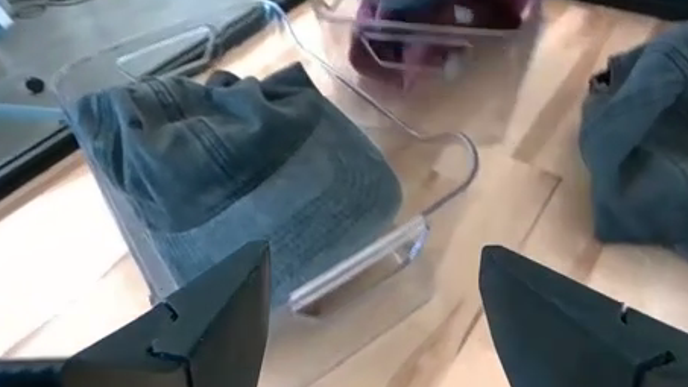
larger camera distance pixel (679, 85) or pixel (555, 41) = pixel (555, 41)
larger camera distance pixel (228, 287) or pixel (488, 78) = pixel (488, 78)
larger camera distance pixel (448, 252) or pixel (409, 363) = pixel (448, 252)
